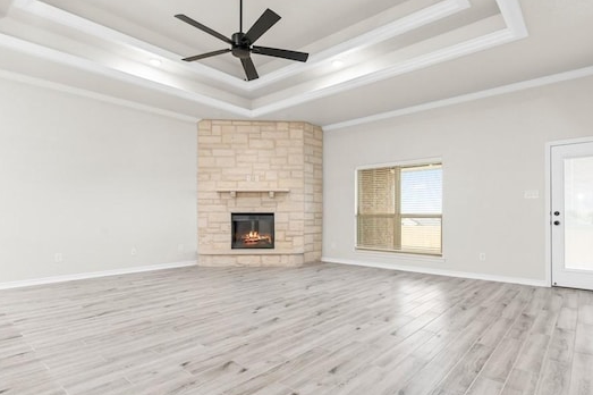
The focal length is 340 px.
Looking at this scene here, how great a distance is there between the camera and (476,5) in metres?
3.46

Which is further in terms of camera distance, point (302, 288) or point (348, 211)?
point (348, 211)

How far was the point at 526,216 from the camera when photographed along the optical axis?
15.3 feet

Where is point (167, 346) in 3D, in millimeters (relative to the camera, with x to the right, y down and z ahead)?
(-954, 1105, 2497)

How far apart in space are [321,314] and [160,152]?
440 centimetres

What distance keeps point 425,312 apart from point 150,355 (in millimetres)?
2477

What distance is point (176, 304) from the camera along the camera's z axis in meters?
3.66

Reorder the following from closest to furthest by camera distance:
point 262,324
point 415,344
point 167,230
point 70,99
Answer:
point 415,344 < point 262,324 < point 70,99 < point 167,230

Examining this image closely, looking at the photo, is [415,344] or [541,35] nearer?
[415,344]

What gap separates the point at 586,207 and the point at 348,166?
12.3 feet

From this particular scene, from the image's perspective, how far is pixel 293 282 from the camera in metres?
4.85

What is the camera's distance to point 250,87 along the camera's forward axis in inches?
223

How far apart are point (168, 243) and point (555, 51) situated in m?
6.23

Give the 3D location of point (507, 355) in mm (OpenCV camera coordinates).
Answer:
(1447, 1087, 2265)

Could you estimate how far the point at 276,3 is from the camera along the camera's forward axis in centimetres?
387

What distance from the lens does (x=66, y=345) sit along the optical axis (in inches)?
100

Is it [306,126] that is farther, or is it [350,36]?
[306,126]

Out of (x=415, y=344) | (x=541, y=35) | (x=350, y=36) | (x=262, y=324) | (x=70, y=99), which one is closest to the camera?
(x=415, y=344)

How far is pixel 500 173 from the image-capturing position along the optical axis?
16.2 feet

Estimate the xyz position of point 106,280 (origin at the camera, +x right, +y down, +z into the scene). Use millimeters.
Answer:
(-2761, 1218, 4970)

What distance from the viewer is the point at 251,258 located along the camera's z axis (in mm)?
6387

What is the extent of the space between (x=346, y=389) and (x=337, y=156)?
5.49 metres

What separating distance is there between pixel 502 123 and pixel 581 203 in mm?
1474
